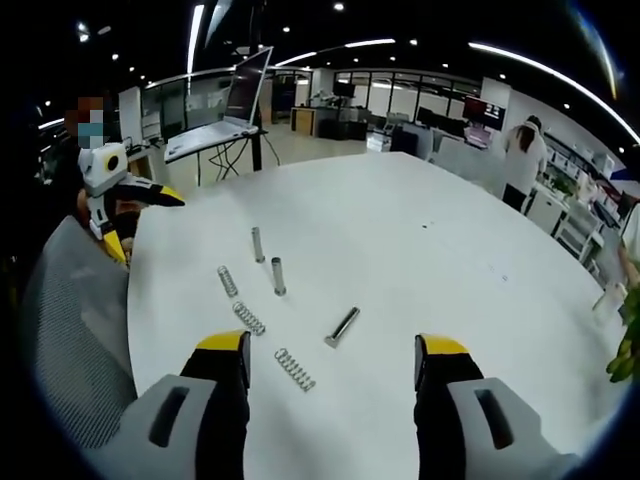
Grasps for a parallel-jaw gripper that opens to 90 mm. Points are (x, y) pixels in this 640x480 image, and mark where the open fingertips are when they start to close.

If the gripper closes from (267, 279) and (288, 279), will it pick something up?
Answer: Yes

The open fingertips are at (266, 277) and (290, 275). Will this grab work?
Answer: Yes

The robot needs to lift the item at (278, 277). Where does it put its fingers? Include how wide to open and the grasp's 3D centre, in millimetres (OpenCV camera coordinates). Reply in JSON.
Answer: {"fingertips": [[265, 286], [290, 270]], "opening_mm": 41, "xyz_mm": [-63, 43, 262]}

